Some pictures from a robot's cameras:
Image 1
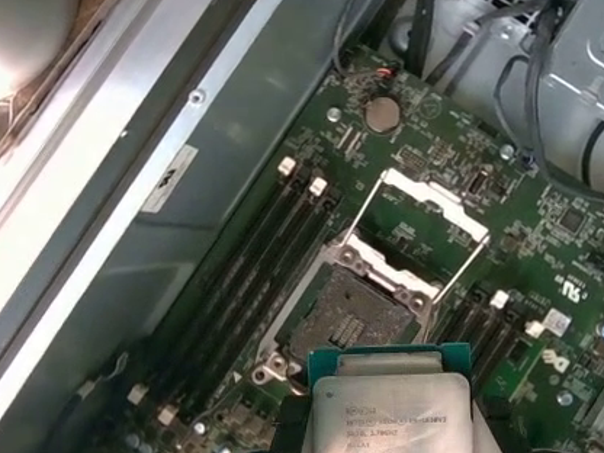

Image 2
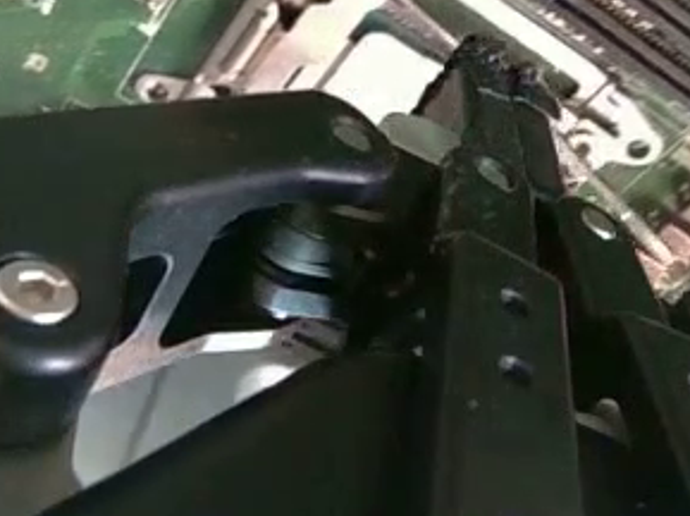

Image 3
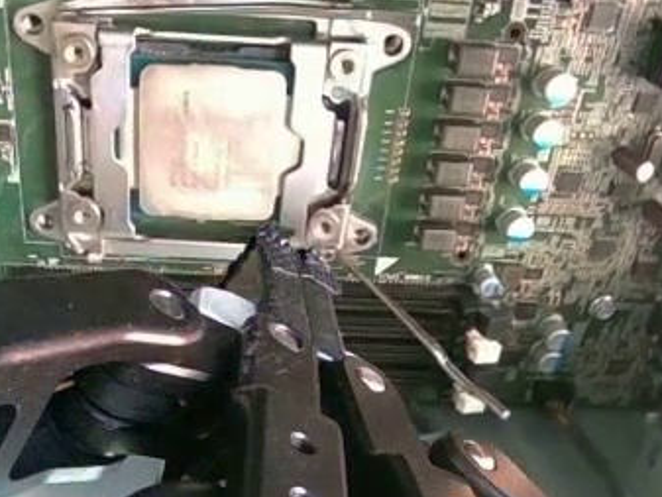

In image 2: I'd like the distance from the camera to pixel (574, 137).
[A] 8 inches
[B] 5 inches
[A] 8 inches
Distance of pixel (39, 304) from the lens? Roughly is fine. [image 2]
3 inches
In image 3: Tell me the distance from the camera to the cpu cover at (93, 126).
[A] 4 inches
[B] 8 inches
[B] 8 inches
